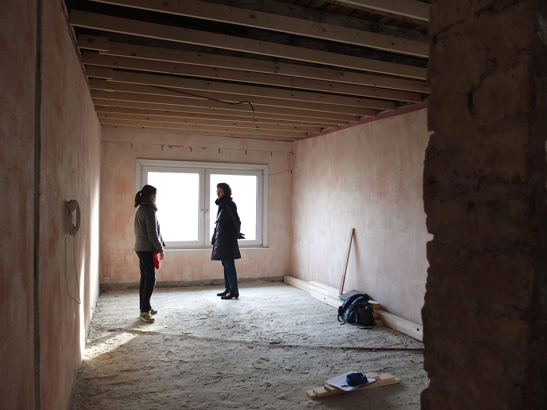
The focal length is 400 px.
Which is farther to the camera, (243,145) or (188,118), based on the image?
(243,145)

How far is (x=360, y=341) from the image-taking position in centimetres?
381

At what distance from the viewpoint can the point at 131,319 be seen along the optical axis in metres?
4.41

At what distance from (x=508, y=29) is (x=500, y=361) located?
898 mm

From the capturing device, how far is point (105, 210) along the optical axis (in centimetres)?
584

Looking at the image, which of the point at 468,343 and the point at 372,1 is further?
the point at 372,1

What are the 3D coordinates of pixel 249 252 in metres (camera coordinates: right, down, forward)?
(-0.39, 0.76, 6.54)

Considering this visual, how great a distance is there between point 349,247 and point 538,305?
406 cm

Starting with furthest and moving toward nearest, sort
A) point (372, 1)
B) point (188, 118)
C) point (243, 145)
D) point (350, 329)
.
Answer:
point (243, 145)
point (188, 118)
point (350, 329)
point (372, 1)

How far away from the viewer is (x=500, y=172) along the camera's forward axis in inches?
43.5

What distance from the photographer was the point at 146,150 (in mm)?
6016

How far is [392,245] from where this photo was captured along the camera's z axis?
173 inches

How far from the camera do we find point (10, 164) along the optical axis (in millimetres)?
1198

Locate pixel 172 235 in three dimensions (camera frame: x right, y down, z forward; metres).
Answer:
(-1.57, 0.48, 6.24)

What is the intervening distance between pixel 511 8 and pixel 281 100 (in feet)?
10.7

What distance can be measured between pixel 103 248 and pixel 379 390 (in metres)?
4.46

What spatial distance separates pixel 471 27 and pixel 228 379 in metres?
2.67

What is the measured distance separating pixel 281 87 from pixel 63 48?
219 cm

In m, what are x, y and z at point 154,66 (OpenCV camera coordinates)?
(-0.96, -1.12, 3.26)

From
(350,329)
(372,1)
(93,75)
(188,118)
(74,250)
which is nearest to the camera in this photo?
(372,1)

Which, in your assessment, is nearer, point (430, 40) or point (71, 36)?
point (430, 40)

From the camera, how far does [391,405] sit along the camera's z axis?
2.59 metres

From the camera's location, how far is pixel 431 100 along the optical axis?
1341 mm
